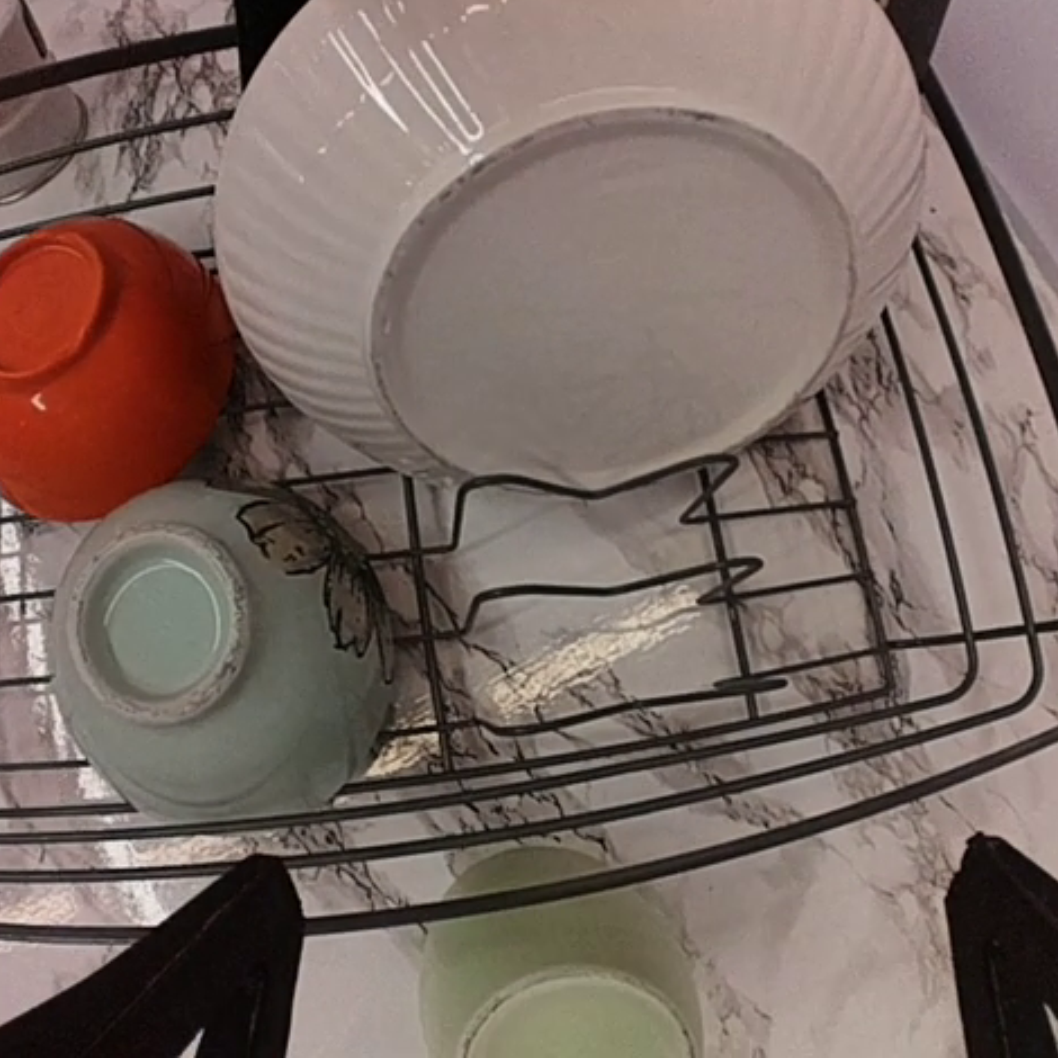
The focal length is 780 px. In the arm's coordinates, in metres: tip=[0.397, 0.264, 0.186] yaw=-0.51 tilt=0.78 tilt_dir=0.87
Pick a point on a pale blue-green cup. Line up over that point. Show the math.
Pale blue-green cup: pixel (219, 617)
Going straight down, the gripper lands at: (528, 804)
Error right in the image: about -0.088 m
Error up in the image: about 0.049 m
Image right, in the arm's axes = (cos(yaw), sin(yaw)) = (cos(-0.51), sin(-0.51)) = (0.873, -0.488)
Image up, in the arm's axes = (-sin(yaw), cos(yaw)) = (0.488, 0.873)
Move = error right * image right + error up * image up = -0.088 * (0.873, -0.488) + 0.049 * (0.488, 0.873) = (-0.053, 0.086) m
Goal = tip + move = (0.397, 0.264) + (-0.053, 0.086) = (0.344, 0.350) m
Length of the move = sqrt((-0.053)^2 + 0.086^2) = 0.101 m
Lined up before moving (within 0.02 m)? 0.101 >= 0.02, so no
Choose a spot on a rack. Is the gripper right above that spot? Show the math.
Rack: pixel (584, 752)
Going straight down, the gripper lands at: (528, 804)
Error right in the image: about 0.019 m
Error up in the image: about 0.019 m
Image right, in the arm's axes = (cos(yaw), sin(yaw)) = (cos(-0.51), sin(-0.51)) = (0.873, -0.488)
Image up, in the arm's axes = (-sin(yaw), cos(yaw)) = (0.488, 0.873)
Move = error right * image right + error up * image up = 0.019 * (0.873, -0.488) + 0.019 * (0.488, 0.873) = (0.026, 0.007) m
Goal = tip + move = (0.397, 0.264) + (0.026, 0.007) = (0.423, 0.271) m
Length of the move = sqrt(0.026^2 + 0.007^2) = 0.027 m
Lined up (within 0.02 m)? 0.027 >= 0.02, so no
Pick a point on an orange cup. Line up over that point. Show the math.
Orange cup: pixel (95, 343)
Going straight down, the gripper lands at: (528, 804)
Error right in the image: about -0.148 m
Error up in the image: about 0.131 m
Image right, in the arm's axes = (cos(yaw), sin(yaw)) = (cos(-0.51), sin(-0.51)) = (0.873, -0.488)
Image up, in the arm's axes = (-sin(yaw), cos(yaw)) = (0.488, 0.873)
Move = error right * image right + error up * image up = -0.148 * (0.873, -0.488) + 0.131 * (0.488, 0.873) = (-0.065, 0.187) m
Goal = tip + move = (0.397, 0.264) + (-0.065, 0.187) = (0.332, 0.451) m
Length of the move = sqrt((-0.065)^2 + 0.187^2) = 0.198 m
Lined up before moving (within 0.02 m)? 0.198 >= 0.02, so no
